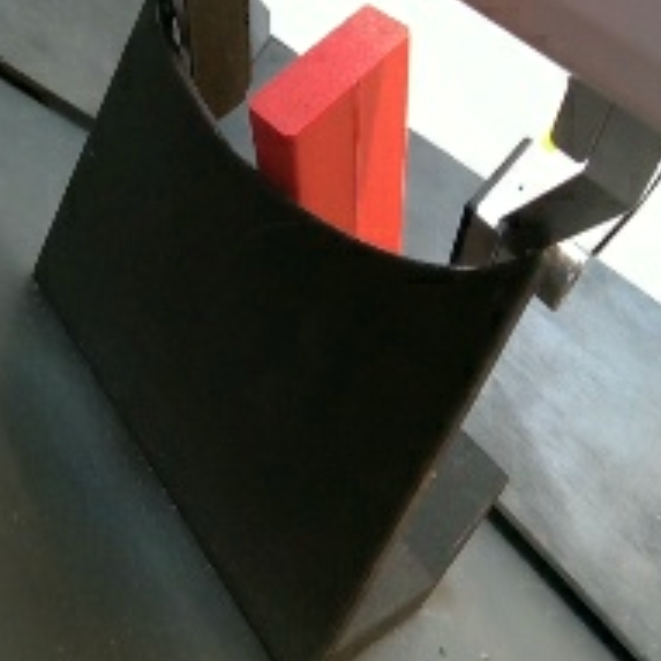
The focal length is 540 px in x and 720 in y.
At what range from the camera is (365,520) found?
0.101 meters

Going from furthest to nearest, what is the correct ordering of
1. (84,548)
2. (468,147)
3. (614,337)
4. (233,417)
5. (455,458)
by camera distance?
(468,147), (614,337), (455,458), (233,417), (84,548)

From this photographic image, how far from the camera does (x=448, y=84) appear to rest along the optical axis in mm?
576

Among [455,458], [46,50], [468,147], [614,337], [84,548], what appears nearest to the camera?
[84,548]

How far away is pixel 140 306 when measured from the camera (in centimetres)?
13.2

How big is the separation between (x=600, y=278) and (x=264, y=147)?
0.360 m

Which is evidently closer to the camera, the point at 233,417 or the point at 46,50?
the point at 233,417

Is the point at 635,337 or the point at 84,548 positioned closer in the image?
the point at 84,548

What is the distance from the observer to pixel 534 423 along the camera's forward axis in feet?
1.097

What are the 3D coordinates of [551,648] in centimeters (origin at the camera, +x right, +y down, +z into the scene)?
(8.6, 9.3, 21.9)

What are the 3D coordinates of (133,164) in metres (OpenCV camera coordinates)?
(-0.052, -0.033, 0.139)

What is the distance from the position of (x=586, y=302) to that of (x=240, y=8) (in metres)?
0.327

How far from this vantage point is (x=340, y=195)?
0.131 metres

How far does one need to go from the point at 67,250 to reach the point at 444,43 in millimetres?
522

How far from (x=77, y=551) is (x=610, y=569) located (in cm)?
28.0

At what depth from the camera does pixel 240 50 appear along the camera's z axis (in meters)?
0.152

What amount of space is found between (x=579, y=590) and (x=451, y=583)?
122mm

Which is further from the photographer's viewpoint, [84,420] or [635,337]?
[635,337]

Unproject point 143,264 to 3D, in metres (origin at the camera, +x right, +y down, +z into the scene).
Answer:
(-0.047, -0.012, 0.133)

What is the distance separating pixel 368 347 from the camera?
0.342ft

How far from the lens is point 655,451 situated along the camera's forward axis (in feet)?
1.088

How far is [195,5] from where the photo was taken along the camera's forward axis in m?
0.135

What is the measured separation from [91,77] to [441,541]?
0.336 metres
